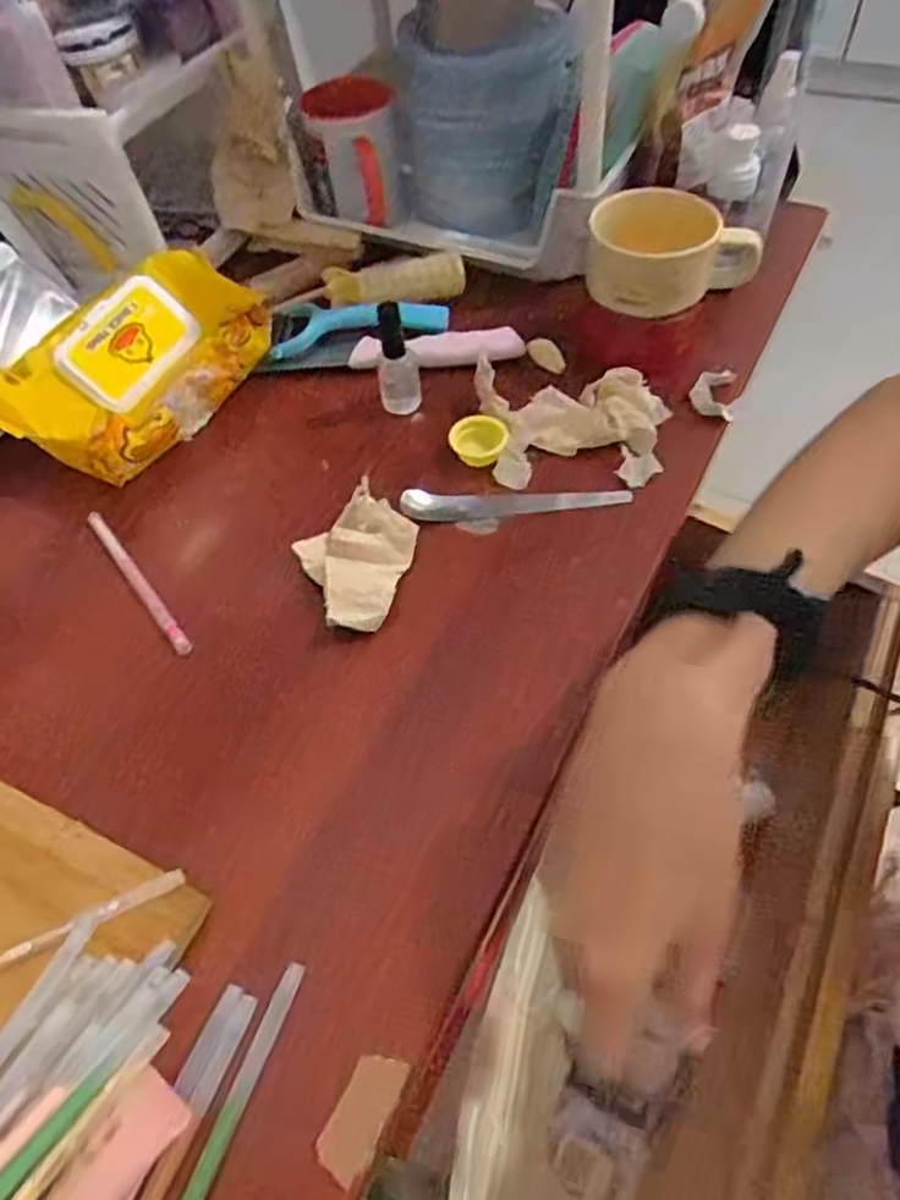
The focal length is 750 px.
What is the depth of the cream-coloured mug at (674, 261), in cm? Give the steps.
Opposite edges: (585, 254), (762, 253)
True size across the line of sight ≈ 12.1 cm
Size in the image = √((762 − 585)² + (254 − 253)²) = 177 px
Depth = focal length × true size / size in the image = 750 × 12.1 / 177 = 51.3 cm
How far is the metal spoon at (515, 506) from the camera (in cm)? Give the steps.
Opposite edges: (398, 500), (632, 501)
True size across the line of sight ≈ 14.9 cm
Size in the image = √((632 − 398)² + (501 − 500)²) = 234 px
Depth = focal length × true size / size in the image = 750 × 14.9 / 234 = 47.8 cm
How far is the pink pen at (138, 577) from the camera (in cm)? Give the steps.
Opposite edges: (89, 514), (189, 655)
True size across the line of sight ≈ 10.7 cm
Size in the image = √((189 − 89)² + (655 − 514)²) = 173 px
Depth = focal length × true size / size in the image = 750 × 10.7 / 173 = 46.4 cm
